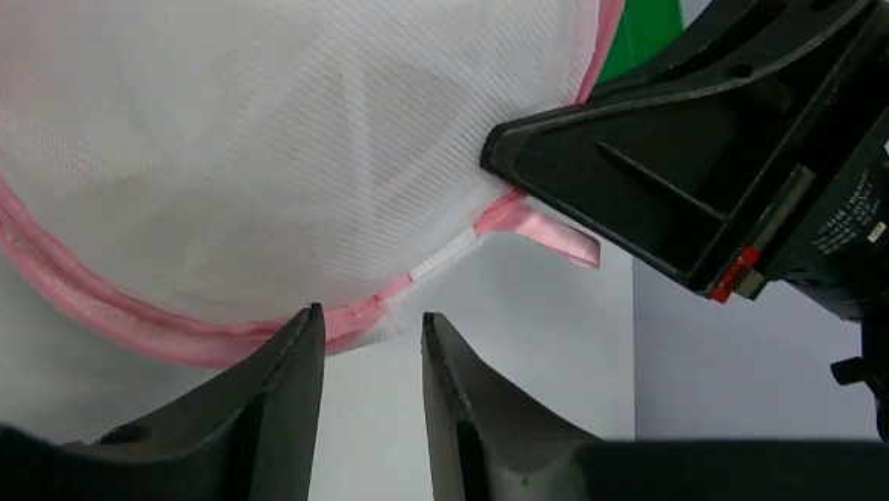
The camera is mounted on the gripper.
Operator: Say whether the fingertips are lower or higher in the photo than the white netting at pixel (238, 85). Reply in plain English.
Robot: The fingertips are lower in the photo.
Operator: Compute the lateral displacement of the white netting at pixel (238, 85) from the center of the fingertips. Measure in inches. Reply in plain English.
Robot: About 1.1 in left.
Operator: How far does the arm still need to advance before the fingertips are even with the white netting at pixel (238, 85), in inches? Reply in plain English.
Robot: It's 1.0 in.
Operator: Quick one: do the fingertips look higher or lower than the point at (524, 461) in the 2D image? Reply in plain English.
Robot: The fingertips are higher in the 2D image.
